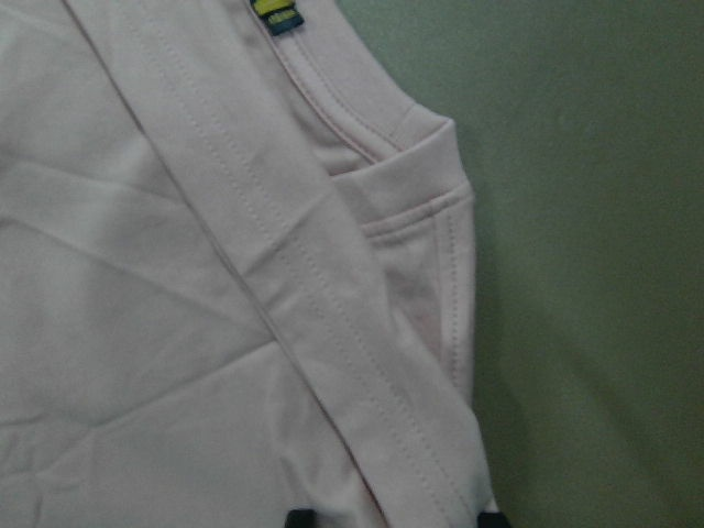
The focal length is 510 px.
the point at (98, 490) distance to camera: 141 millimetres.
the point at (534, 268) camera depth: 150 millimetres.
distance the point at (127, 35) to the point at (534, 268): 139 millimetres.
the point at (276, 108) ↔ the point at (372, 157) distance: 31 millimetres.
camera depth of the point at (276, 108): 148 millimetres.
